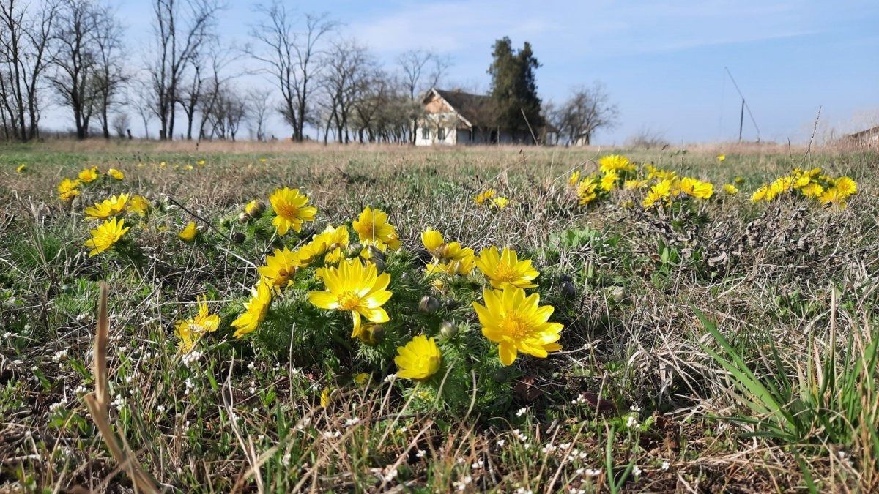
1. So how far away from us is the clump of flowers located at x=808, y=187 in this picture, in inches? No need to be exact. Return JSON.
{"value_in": 51}
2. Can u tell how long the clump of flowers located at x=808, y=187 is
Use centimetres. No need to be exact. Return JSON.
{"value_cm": 22}
